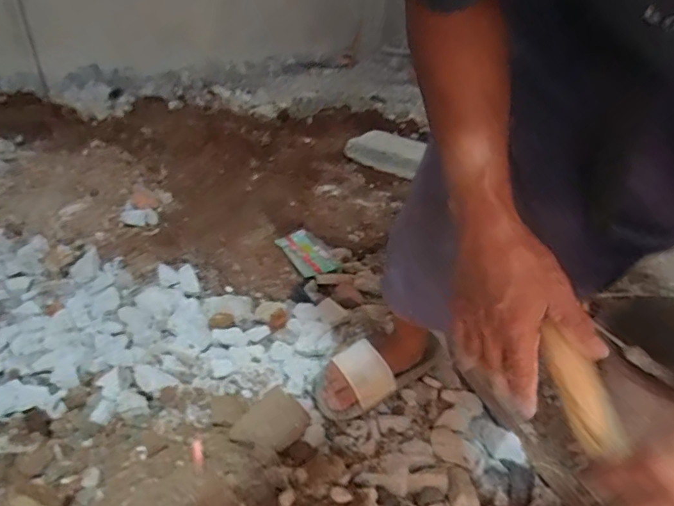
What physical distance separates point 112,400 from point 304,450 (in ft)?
1.08

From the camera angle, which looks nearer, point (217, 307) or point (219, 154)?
point (217, 307)

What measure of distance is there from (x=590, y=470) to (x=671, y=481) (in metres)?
0.54

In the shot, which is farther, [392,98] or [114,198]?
[392,98]

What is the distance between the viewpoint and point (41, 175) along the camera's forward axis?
153.4 cm

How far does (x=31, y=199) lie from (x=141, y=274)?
1.775 ft

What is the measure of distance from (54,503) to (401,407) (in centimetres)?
54.7

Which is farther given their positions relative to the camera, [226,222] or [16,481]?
[226,222]

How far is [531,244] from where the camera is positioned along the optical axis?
36.5cm

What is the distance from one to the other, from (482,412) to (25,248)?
1104 millimetres

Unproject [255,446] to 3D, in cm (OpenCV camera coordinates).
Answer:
(-11.9, 28.0, 70.5)

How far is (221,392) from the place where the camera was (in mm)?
850

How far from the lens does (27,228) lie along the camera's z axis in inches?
48.54

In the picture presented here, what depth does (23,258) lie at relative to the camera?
3.697ft

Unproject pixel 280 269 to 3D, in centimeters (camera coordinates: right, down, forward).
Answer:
(-14.1, 4.2, 121.1)

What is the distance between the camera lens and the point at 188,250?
1.25 meters

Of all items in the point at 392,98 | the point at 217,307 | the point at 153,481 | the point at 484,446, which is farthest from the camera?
the point at 392,98

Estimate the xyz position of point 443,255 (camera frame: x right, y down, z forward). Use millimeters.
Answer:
(118, 2, 555)

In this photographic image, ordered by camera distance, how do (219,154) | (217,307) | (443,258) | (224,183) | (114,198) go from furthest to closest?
(219,154) > (224,183) > (114,198) > (217,307) > (443,258)

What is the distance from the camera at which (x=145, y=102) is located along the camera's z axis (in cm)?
228.0

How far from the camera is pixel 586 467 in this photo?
0.79 meters

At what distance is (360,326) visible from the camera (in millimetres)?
1012

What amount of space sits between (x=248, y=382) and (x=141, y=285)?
0.39 meters
